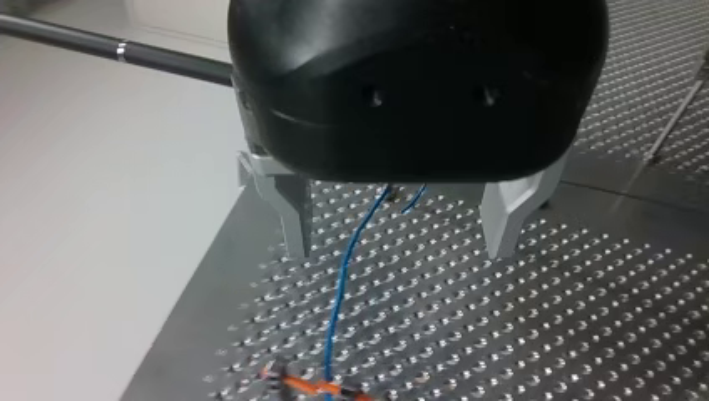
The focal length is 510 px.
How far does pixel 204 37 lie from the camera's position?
6.316 feet

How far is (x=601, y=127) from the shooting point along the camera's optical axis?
61.4 centimetres

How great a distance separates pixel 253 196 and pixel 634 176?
40.7 centimetres

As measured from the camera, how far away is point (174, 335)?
1.212 ft

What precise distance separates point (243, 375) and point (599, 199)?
0.389 meters

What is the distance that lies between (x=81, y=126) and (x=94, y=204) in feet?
1.133

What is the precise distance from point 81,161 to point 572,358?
1.449m

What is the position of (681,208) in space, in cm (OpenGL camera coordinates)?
(33.3, 0.4, -52.7)

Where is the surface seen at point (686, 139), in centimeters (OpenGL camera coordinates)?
(39.6, 8.7, -61.6)

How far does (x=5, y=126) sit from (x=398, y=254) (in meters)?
1.555

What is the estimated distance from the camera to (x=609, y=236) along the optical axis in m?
0.487

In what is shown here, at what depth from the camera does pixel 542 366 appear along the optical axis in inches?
15.04

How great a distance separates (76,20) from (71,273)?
1214mm

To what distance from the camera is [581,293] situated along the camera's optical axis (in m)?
0.436

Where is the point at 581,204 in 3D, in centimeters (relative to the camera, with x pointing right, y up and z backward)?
(22.4, 0.7, -51.4)

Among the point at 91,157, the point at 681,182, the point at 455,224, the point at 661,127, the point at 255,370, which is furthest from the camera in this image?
the point at 91,157

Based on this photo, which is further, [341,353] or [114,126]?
[114,126]

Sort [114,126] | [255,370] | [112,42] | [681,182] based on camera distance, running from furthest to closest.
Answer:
[114,126] → [112,42] → [681,182] → [255,370]

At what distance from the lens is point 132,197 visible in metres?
1.384

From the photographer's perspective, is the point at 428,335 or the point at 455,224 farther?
the point at 455,224

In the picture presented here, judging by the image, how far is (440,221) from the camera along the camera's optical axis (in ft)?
1.567

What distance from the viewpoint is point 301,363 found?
0.363m

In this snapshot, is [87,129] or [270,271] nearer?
[270,271]
